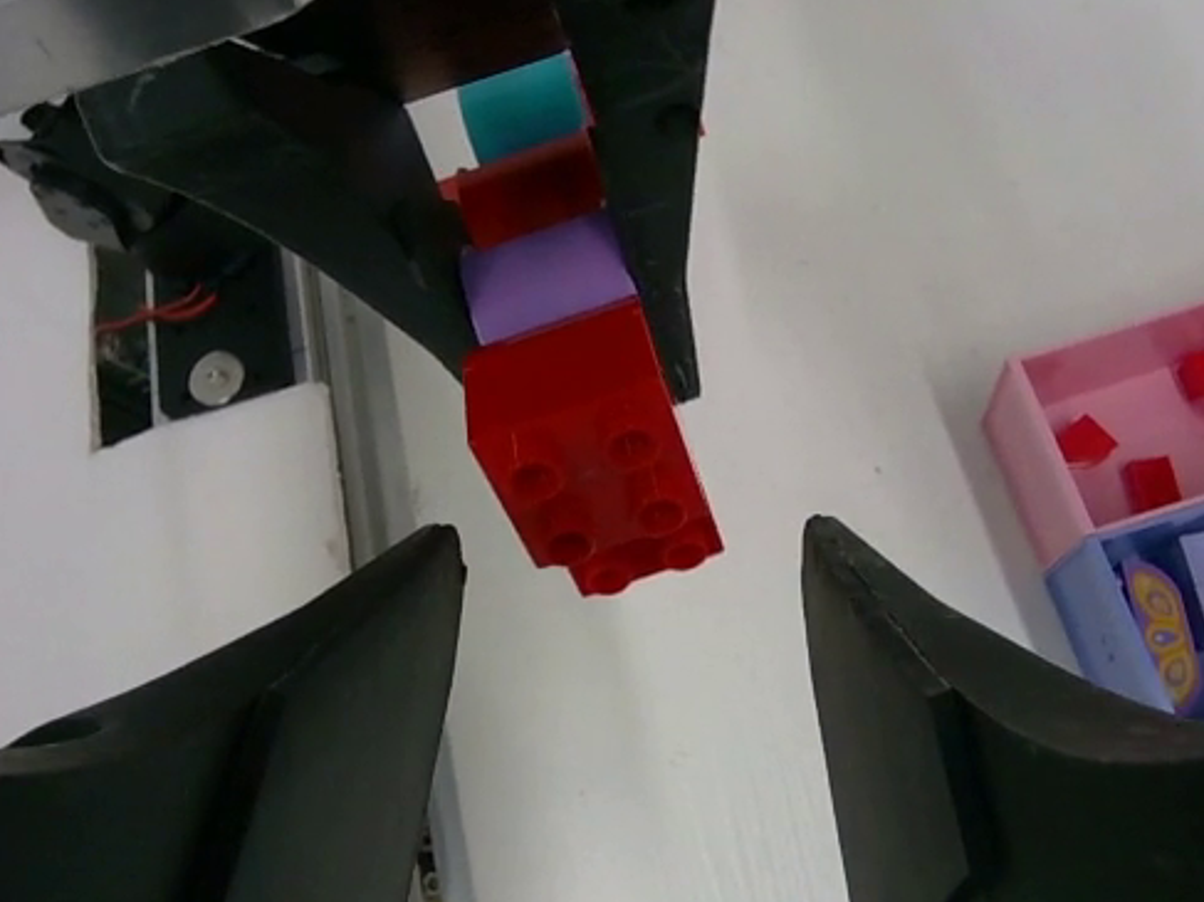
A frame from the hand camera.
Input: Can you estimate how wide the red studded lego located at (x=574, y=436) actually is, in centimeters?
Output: Something like 3.0 cm.
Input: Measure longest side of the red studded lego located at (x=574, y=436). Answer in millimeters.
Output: It measures roughly 46 mm.
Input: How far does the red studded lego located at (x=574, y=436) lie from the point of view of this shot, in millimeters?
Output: I'd estimate 154 mm.
